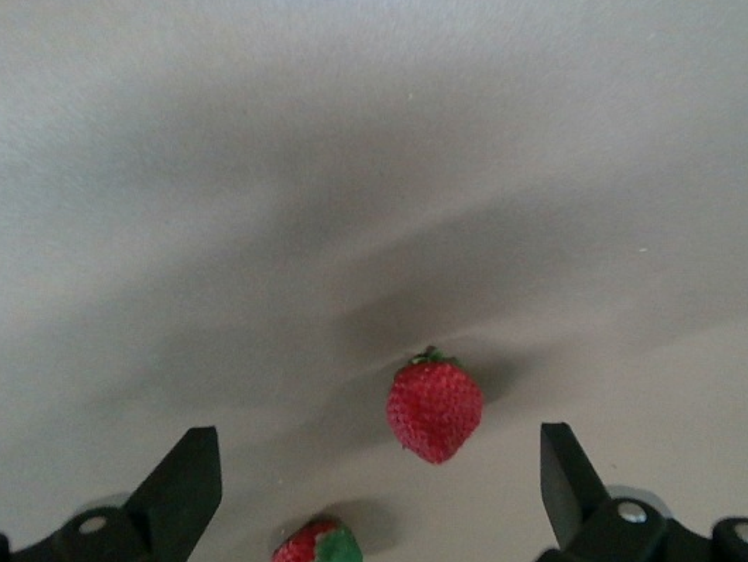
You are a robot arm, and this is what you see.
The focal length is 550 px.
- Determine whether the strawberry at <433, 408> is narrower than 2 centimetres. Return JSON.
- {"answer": false}
